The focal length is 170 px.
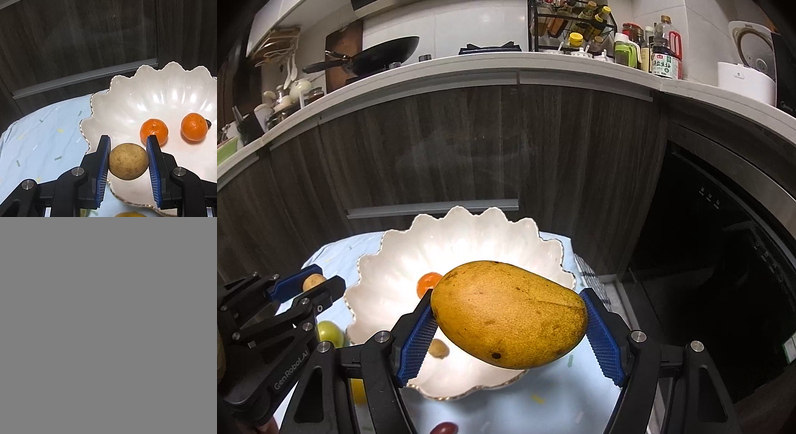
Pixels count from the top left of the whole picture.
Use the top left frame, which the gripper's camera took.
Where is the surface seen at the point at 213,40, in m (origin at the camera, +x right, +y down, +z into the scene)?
(0.406, -0.267, 0.531)

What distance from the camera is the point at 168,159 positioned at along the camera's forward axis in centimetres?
8.7

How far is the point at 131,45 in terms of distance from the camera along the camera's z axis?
0.53 metres

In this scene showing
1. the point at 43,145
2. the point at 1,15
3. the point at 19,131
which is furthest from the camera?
the point at 1,15

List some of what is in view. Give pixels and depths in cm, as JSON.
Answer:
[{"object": "small round tan fruit", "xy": [128, 161], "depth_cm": 10.1}, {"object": "light blue cloth", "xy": [34, 146], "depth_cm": 31.8}]

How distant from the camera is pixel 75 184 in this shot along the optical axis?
69mm

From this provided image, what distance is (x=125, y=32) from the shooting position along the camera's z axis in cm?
49.9

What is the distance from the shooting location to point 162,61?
0.59 meters

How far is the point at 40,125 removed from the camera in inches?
14.12

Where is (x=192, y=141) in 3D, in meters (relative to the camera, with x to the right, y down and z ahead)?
(0.140, 0.058, 0.257)

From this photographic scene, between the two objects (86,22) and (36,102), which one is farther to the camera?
(36,102)

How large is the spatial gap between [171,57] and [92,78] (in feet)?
1.00

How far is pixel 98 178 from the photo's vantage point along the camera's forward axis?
76mm

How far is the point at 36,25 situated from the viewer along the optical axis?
44.5 centimetres

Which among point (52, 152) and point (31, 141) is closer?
point (52, 152)

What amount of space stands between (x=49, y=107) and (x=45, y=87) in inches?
9.29

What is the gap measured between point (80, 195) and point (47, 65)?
1.812ft

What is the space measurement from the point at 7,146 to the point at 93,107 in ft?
0.74
